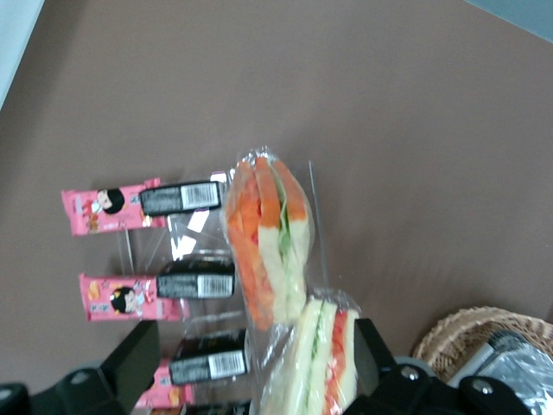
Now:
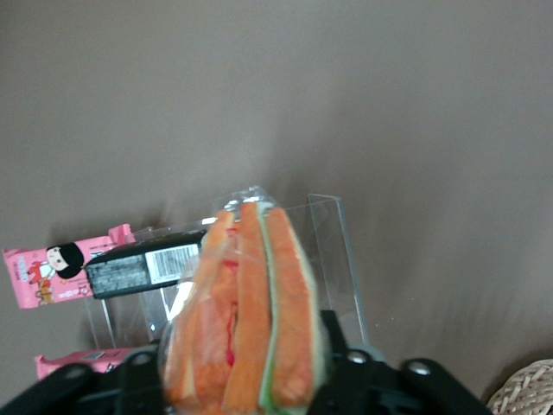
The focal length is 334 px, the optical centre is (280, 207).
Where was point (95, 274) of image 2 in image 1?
[146, 199]
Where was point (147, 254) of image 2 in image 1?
[182, 187]
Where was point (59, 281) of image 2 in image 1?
[104, 216]
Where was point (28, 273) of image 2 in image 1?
[82, 208]
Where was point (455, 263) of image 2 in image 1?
[403, 232]
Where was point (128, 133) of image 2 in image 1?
[160, 113]
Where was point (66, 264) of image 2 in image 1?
[110, 204]
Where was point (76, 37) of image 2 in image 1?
[127, 38]
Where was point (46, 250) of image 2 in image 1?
[97, 191]
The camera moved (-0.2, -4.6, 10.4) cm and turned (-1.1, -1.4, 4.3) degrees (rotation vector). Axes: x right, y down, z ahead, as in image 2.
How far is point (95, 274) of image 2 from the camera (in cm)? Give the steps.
Same point in image 1: (146, 199)
Lens distortion: small
With the camera's turn undone = (146, 199) rotated by (1.1, 1.4, -4.3) degrees = (155, 202)
Parallax in y = 202 − 274 = -72 px
Pixels from centre = 202 − 207 = -5 px
Depth = (focal length × move down − pixels from centre × move ahead) / parallax = (334 × (-4.6) − (-5) × 10.4) / (-72) = (-1536.4 − (-52)) / (-72) = -1484.4 / (-72) = 20.6 cm
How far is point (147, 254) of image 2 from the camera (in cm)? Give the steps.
Same point in image 1: (182, 187)
Lens distortion: small
With the camera's turn undone = (182, 187) rotated by (1.1, 1.4, -4.3) degrees = (189, 188)
Parallax in y = 188 − 254 = -66 px
Pixels from centre = 188 − 207 = -19 px
Depth = (focal length × move down − pixels from centre × move ahead) / parallax = (334 × (-4.6) − (-19) × 10.4) / (-66) = (-1536.4 − (-197.6)) / (-66) = -1338.8 / (-66) = 20.3 cm
